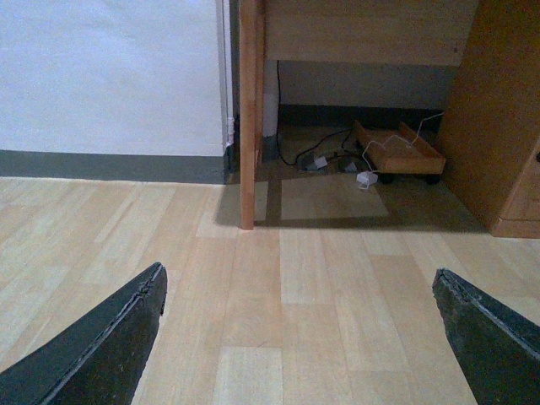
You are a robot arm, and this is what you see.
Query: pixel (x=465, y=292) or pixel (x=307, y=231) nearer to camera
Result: pixel (x=465, y=292)
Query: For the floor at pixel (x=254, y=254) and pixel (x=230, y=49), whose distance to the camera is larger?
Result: pixel (x=230, y=49)
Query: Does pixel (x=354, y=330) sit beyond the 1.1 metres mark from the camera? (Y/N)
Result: N
